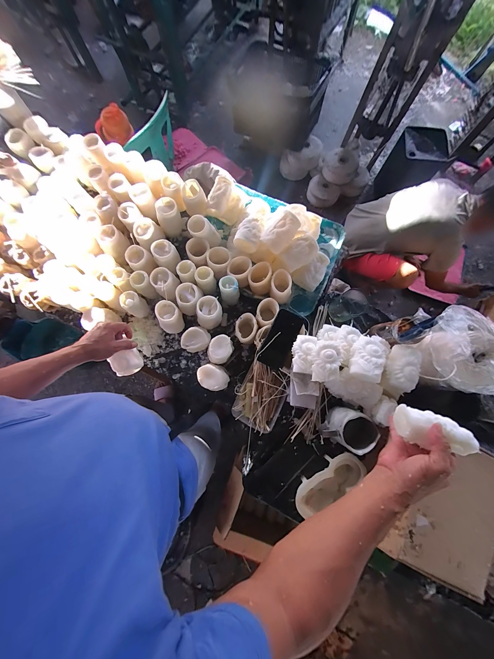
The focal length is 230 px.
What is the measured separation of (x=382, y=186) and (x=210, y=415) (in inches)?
66.44

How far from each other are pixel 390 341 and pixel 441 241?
0.773 m

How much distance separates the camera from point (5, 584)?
0.138m

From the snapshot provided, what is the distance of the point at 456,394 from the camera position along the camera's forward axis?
528 millimetres

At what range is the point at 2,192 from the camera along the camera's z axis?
2.323 ft

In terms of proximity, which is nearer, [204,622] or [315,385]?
[204,622]

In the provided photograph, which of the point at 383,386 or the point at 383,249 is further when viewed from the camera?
the point at 383,249

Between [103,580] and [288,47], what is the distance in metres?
2.351

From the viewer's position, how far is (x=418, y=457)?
1.170 feet

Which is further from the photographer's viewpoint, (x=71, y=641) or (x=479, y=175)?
(x=479, y=175)

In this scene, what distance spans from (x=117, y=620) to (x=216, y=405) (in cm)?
114.5

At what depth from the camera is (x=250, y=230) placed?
660 millimetres

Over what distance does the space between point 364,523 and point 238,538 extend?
96.4cm

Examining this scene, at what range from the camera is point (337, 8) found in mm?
1496

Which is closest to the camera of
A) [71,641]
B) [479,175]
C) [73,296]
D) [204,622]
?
[71,641]

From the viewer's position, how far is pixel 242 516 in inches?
45.01

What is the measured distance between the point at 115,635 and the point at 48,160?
1039mm

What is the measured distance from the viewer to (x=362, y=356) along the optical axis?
20.68 inches

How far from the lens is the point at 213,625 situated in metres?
0.214

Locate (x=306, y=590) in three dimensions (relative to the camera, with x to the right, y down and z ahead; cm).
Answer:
(7.6, 33.3, 30.0)

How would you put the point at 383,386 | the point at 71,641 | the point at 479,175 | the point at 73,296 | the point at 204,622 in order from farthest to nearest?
the point at 479,175, the point at 73,296, the point at 383,386, the point at 204,622, the point at 71,641

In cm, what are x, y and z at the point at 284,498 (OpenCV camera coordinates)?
(9.2, 41.7, 58.1)

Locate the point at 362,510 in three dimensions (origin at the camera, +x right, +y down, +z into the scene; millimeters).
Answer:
(171, 266, 346)
